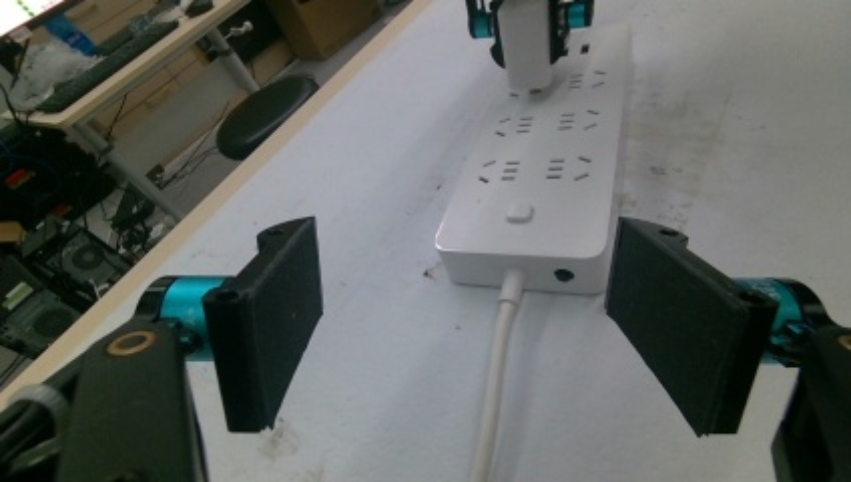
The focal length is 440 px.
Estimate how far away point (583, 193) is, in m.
0.219
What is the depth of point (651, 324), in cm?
9.1
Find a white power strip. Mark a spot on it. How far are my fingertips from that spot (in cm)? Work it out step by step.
Where the fingertips would meet: at (462, 269), depth ≈ 11.4 cm
White power strip: at (530, 217), depth ≈ 21.9 cm
Ahead = object depth - fingertip depth = 21.9 - 11.4 = 10.5 cm
Right of the fingertips ≈ 4.3 cm
Down from the fingertips ≈ -1.9 cm
Straight-line distance = √(ahead² + right² + down²) = √(10.5² + 4.3² + (-1.9)²) = 11.5 cm
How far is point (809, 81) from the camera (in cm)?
25.3
